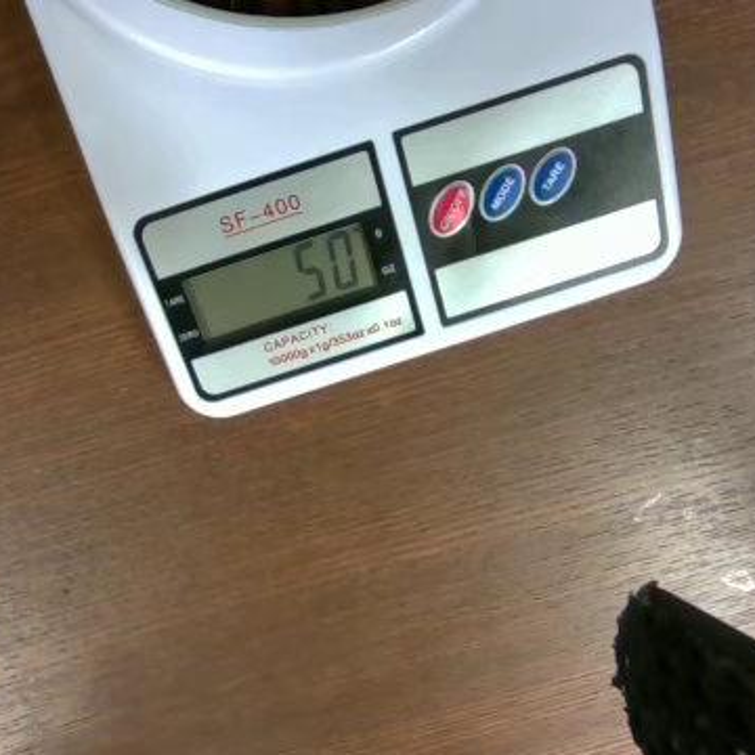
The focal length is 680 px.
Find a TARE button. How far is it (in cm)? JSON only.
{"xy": [502, 196], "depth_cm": 18.6}
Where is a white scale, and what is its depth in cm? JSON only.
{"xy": [384, 168], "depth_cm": 18.2}
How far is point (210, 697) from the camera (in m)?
0.238
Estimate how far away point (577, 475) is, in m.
0.225
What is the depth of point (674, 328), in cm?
21.5
